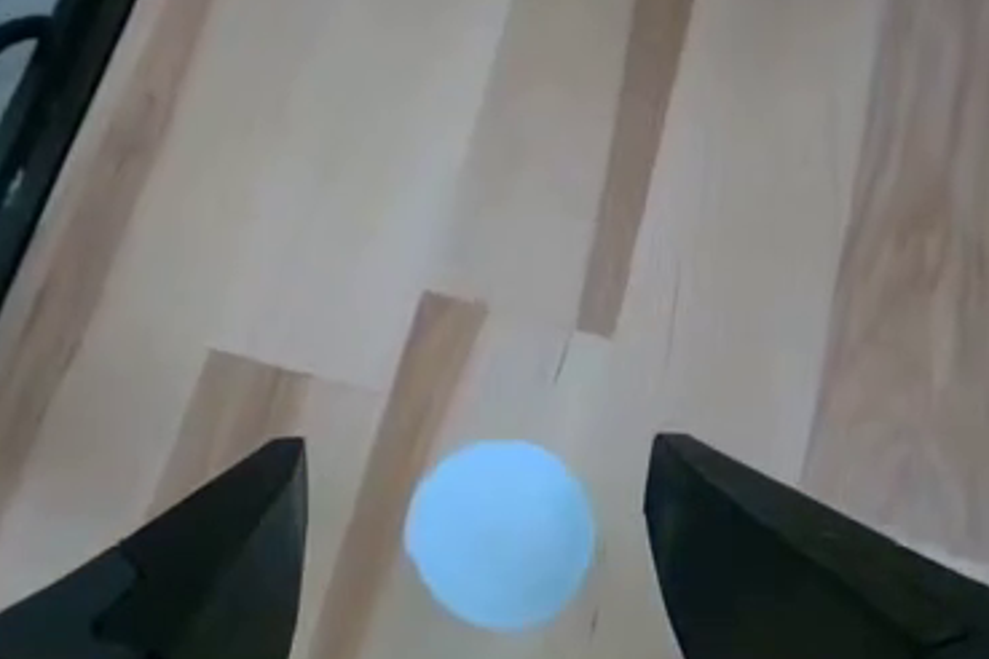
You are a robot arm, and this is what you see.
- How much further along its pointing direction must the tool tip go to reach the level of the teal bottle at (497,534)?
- 8 millimeters.
